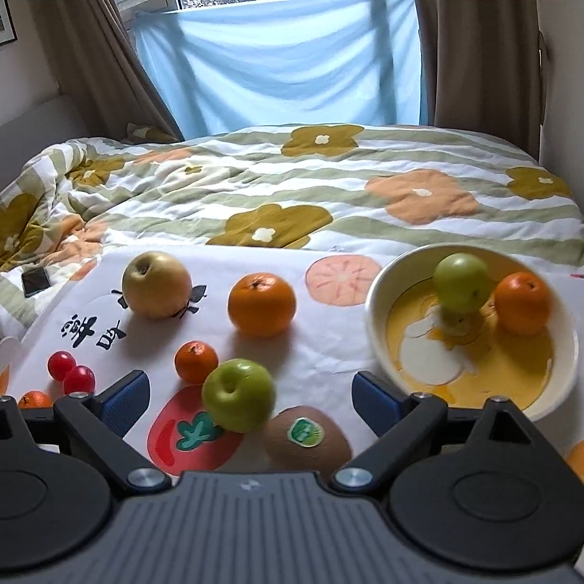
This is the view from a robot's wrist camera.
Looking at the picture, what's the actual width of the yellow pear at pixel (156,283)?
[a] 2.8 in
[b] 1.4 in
[a] 2.8 in
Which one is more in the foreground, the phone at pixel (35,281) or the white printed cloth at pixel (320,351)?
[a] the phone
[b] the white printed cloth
[b] the white printed cloth
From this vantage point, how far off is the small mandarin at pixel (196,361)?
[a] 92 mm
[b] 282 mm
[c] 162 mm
[b] 282 mm
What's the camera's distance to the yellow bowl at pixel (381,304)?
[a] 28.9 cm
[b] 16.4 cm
[a] 28.9 cm
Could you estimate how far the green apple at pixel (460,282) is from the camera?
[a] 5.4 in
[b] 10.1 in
[b] 10.1 in
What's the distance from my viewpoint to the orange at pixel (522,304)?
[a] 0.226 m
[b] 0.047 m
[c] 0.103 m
[a] 0.226 m
